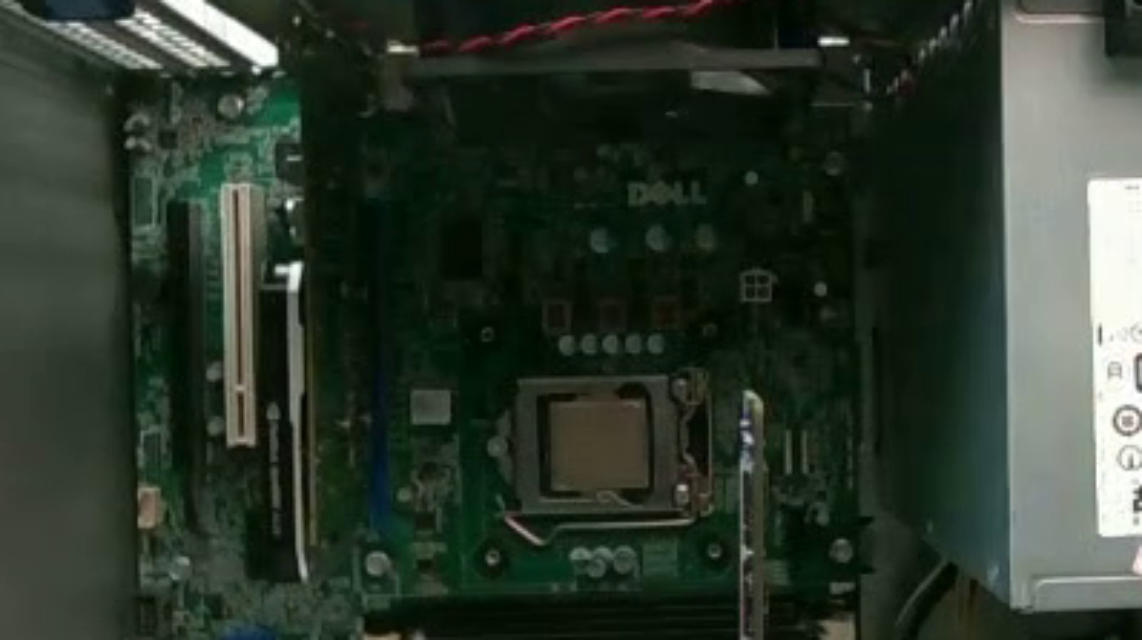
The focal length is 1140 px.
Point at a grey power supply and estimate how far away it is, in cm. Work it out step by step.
Pixel: (1123, 331)
Edges: (1126, 58), (1126, 606)
Size in the image = 606 - 58 = 548 px
Physical size ≈ 11.9 cm
Distance = focal length × physical size / size in the image = 1140 × 11.9 / 548 = 24.8 cm
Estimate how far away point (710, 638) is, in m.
0.379
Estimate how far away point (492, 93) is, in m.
0.279
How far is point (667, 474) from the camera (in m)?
0.379
